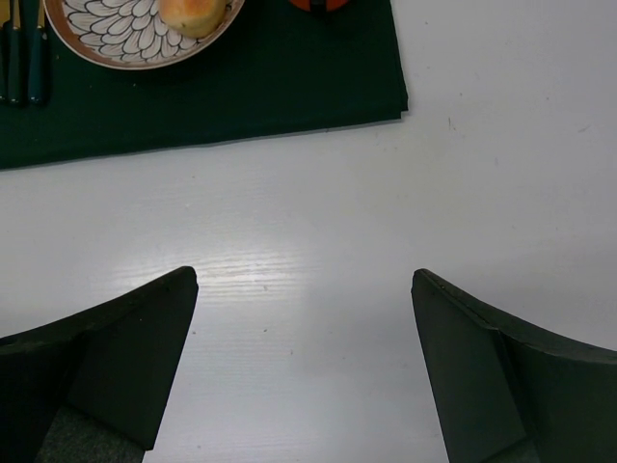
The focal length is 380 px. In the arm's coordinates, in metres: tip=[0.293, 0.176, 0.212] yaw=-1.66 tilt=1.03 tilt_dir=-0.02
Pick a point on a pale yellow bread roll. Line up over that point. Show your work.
Pale yellow bread roll: at (194, 18)
Spot straight below the gripper: (334, 284)
Gap right in the image ≈ -0.122 m
Gap up in the image ≈ 0.232 m
Image right, in the arm's axes = (cos(yaw), sin(yaw)) = (cos(-1.66), sin(-1.66)) = (-0.089, -0.996)
Image up, in the arm's axes = (-sin(yaw), cos(yaw)) = (0.996, -0.089)
Move = gap right * image right + gap up * image up = -0.122 * (-0.089, -0.996) + 0.232 * (0.996, -0.089) = (0.242, 0.101) m
Target = tip + move = (0.293, 0.176) + (0.242, 0.101) = (0.535, 0.277) m
Length of the move = sqrt(0.242^2 + 0.101^2) = 0.262 m
Lined up before the move (within 0.02 m)? 0.262 >= 0.02, so no
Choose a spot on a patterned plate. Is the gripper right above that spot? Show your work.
Patterned plate: at (119, 34)
Spot straight below the gripper: (334, 284)
Gap right in the image ≈ -0.215 m
Gap up in the image ≈ 0.246 m
Image right, in the arm's axes = (cos(yaw), sin(yaw)) = (cos(-1.66), sin(-1.66)) = (-0.089, -0.996)
Image up, in the arm's axes = (-sin(yaw), cos(yaw)) = (0.996, -0.089)
Move = gap right * image right + gap up * image up = -0.215 * (-0.089, -0.996) + 0.246 * (0.996, -0.089) = (0.264, 0.192) m
Target = tip + move = (0.293, 0.176) + (0.264, 0.192) = (0.557, 0.368) m
Length of the move = sqrt(0.264^2 + 0.192^2) = 0.326 m
Lined up (within 0.02 m)? 0.326 >= 0.02, so no
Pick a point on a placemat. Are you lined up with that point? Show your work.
Placemat: at (287, 69)
Spot straight below the gripper: (334, 284)
Gap right in the image ≈ -0.045 m
Gap up in the image ≈ 0.204 m
Image right, in the arm's axes = (cos(yaw), sin(yaw)) = (cos(-1.66), sin(-1.66)) = (-0.089, -0.996)
Image up, in the arm's axes = (-sin(yaw), cos(yaw)) = (0.996, -0.089)
Move = gap right * image right + gap up * image up = -0.045 * (-0.089, -0.996) + 0.204 * (0.996, -0.089) = (0.207, 0.027) m
Target = tip + move = (0.293, 0.176) + (0.207, 0.027) = (0.500, 0.203) m
Length of the move = sqrt(0.207^2 + 0.027^2) = 0.209 m
Lined up (within 0.02 m)? 0.209 >= 0.02, so no
